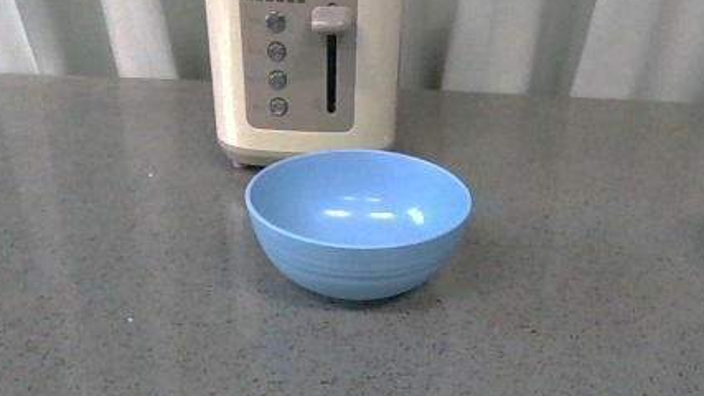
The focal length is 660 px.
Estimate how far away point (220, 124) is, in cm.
53.5
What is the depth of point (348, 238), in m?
0.441
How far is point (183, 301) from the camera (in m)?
0.392
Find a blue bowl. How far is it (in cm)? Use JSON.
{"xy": [358, 225], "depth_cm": 44.9}
